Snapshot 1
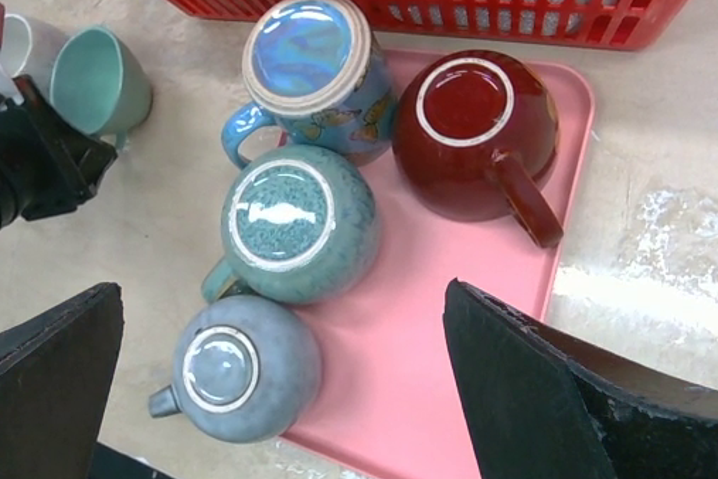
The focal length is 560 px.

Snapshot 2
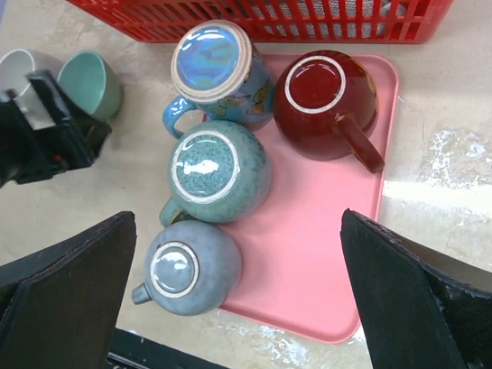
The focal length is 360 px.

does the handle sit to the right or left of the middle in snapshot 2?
right
